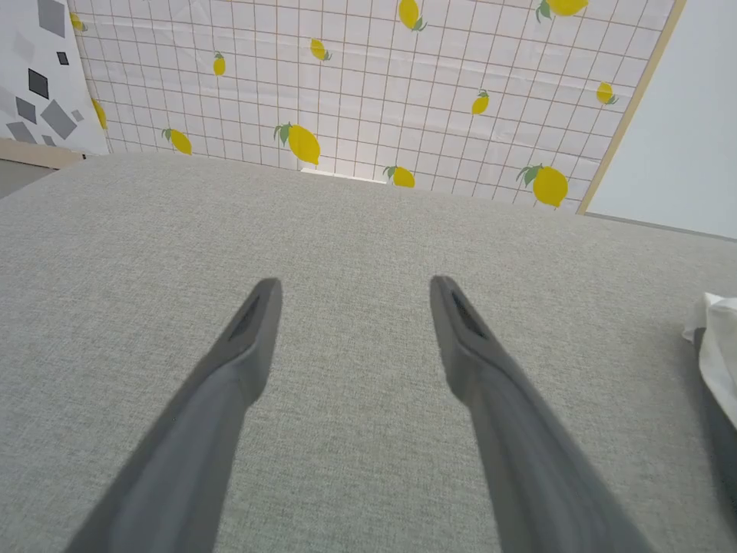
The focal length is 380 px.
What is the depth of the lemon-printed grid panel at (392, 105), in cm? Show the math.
Real span ≈ 119.3 cm
Opposite edges: (102, 105), (627, 105)
Apparent span = 627 - 102 = 525 px
Distance from the camera = focal length × real span / apparent span = 380 × 119.3 / 525 = 86.4 cm
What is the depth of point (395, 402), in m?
0.197
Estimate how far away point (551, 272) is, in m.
0.297
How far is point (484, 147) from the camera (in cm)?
82.2
